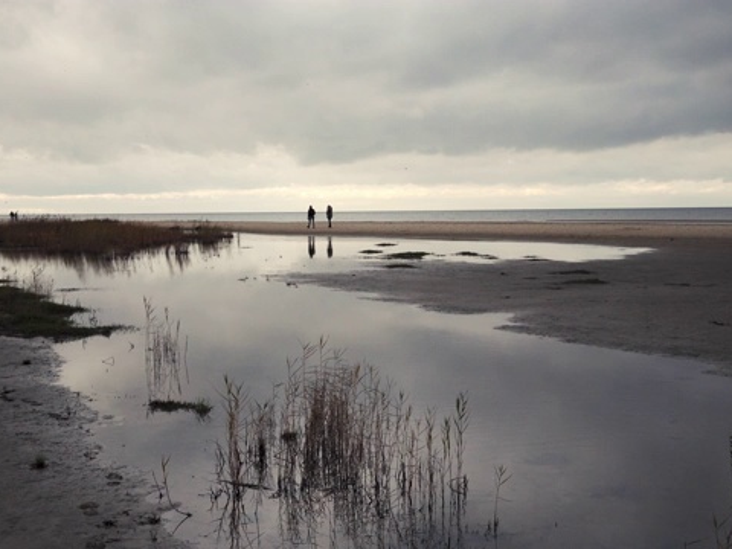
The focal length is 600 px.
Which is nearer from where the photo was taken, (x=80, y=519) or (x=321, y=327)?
(x=80, y=519)

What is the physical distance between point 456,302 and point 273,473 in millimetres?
14138

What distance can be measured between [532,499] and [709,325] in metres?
11.6

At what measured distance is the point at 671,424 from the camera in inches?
369

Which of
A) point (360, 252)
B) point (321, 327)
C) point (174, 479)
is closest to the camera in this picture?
point (174, 479)

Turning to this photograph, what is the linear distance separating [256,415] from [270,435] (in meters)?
0.82

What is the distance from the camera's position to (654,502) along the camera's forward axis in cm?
710

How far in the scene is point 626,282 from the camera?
25100 mm

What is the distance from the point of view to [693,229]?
231 feet

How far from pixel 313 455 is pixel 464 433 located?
2.39 metres

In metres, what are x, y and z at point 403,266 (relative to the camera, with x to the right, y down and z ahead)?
(2.05, -0.47, 33.83)

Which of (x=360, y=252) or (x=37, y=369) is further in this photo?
(x=360, y=252)

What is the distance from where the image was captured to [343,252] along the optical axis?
4460 cm

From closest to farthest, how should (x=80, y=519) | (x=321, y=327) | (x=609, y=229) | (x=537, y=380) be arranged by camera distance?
(x=80, y=519) → (x=537, y=380) → (x=321, y=327) → (x=609, y=229)

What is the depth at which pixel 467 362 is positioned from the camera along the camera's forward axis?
13056 mm

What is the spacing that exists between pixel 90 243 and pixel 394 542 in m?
43.3

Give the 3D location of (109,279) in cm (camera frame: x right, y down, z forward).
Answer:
(-1191, 25, 2736)

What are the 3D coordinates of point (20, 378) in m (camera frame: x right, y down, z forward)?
(-6.60, 2.00, 11.19)

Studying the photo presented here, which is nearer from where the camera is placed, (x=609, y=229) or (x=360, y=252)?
(x=360, y=252)

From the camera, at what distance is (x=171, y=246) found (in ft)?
161

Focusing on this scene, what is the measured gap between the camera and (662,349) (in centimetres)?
1400

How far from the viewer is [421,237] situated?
68.0 meters

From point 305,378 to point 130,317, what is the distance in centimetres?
884
